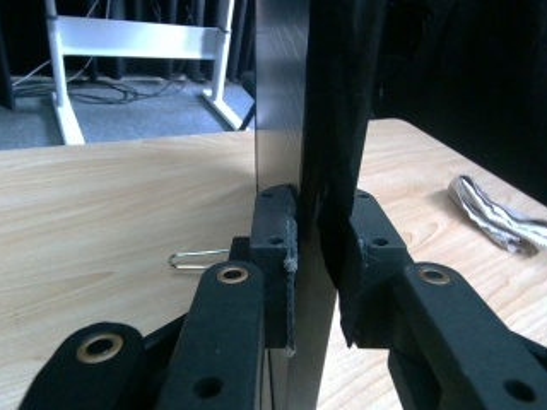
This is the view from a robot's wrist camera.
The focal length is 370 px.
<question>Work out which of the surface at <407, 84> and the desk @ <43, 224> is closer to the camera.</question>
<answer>the desk @ <43, 224></answer>
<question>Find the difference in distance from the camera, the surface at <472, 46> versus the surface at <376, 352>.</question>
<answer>103.0 cm</answer>
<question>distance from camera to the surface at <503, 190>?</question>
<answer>53.9 cm</answer>
